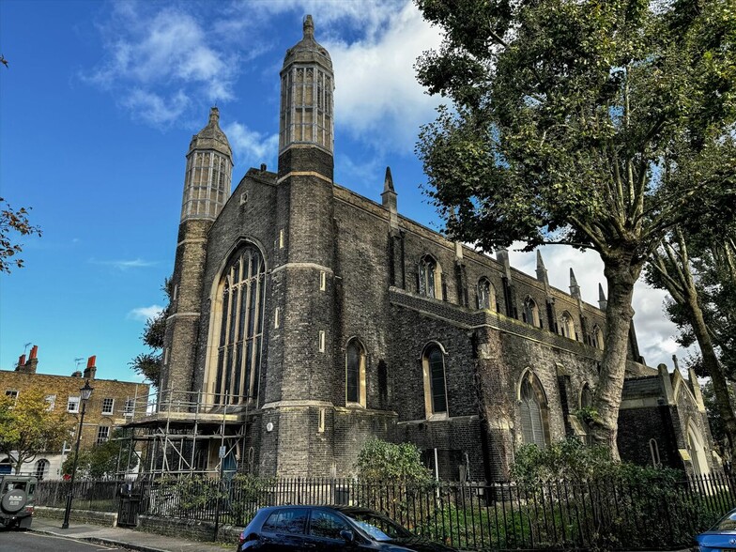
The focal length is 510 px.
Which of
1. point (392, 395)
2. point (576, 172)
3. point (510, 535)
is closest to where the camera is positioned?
point (510, 535)

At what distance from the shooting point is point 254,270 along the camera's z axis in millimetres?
22891

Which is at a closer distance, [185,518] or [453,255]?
[185,518]

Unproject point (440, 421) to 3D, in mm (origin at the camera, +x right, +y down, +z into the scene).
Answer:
(2638, 5293, 18562)

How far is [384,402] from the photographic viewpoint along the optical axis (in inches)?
819

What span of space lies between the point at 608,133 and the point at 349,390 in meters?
12.9

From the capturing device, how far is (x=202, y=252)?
2528cm

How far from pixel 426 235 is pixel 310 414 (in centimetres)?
1332

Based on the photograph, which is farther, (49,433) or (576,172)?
(49,433)

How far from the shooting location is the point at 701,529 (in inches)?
392

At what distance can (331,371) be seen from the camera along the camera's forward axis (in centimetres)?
1855

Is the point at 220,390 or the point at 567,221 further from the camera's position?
the point at 220,390

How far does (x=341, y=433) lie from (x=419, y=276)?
10.0 metres

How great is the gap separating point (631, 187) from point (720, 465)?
944 inches

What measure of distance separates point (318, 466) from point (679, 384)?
16.8 m

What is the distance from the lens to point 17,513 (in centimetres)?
1611

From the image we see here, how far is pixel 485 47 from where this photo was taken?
590 inches

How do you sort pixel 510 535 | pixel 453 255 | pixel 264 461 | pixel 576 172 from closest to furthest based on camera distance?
pixel 510 535, pixel 576 172, pixel 264 461, pixel 453 255

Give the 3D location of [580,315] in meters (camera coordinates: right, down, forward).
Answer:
(17.74, 3.33, 42.72)

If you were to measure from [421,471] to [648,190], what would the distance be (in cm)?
1092

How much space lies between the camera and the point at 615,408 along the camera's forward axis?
12.1 meters

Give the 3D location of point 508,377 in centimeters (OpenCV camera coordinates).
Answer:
(509, 370, 1858)

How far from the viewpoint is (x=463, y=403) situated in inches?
712
